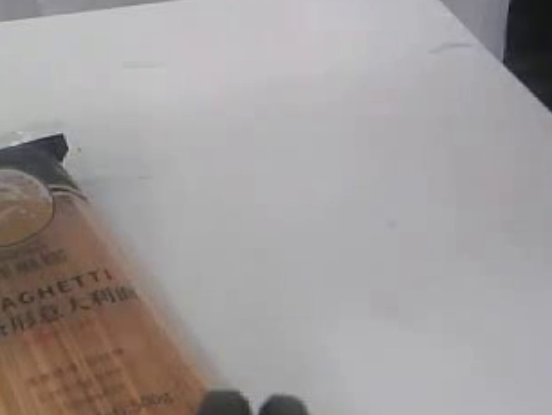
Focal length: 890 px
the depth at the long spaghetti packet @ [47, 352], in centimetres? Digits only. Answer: 33.4
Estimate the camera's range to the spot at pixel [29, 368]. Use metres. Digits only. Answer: 0.327
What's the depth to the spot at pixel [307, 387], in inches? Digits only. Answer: 13.9
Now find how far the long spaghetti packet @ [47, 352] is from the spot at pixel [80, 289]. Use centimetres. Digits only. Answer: 3.7
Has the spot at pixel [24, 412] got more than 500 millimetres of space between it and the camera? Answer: no
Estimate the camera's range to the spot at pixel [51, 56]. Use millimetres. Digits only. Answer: 633
